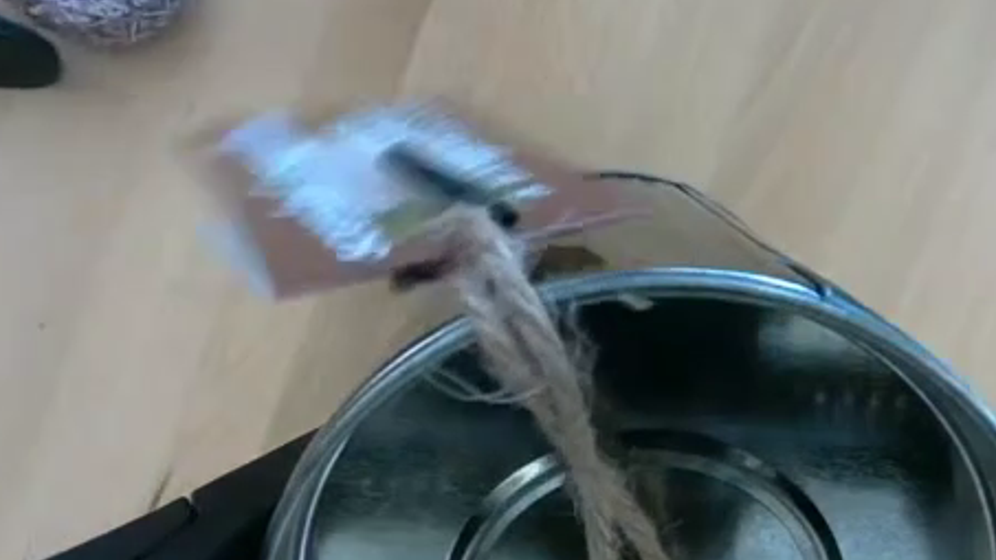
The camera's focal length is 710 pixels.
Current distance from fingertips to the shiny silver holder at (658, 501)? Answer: 30mm in a straight line.
